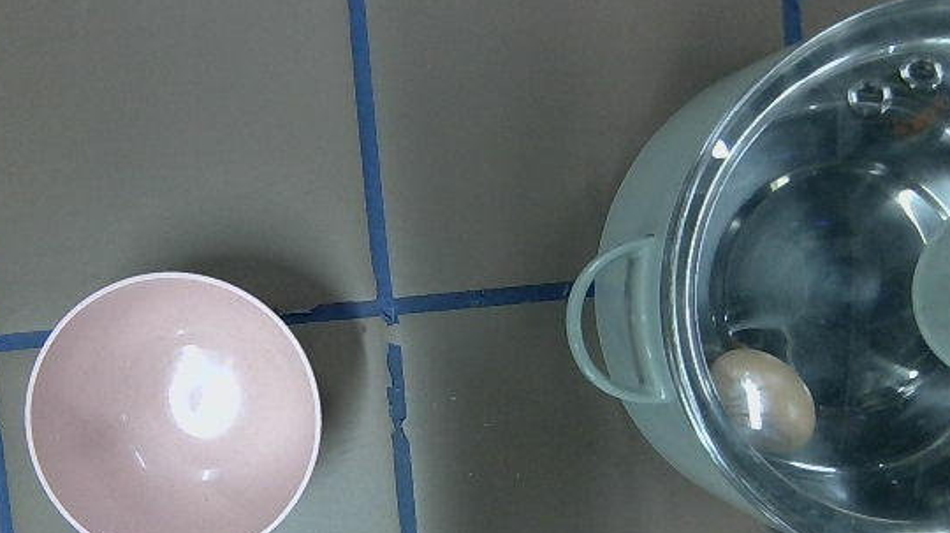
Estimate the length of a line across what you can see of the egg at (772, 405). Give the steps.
Physical size ~ 5.6 cm
Edge pixels: (725, 354), (806, 442)
Size in the image = sqrt((806 - 725)**2 + (442 - 354)**2) = 120 px
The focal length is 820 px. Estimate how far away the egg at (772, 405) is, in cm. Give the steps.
Distance = focal length * physical size / size in the image = 820 * 5.6 / 120 = 38.3 cm
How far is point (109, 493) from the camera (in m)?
0.438
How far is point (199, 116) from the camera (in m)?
0.467
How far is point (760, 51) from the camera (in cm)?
45.9
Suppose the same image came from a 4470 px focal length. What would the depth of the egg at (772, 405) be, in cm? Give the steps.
Distance = focal length * physical size / size in the image = 4470 * 5.6 / 120 = 208.6 cm
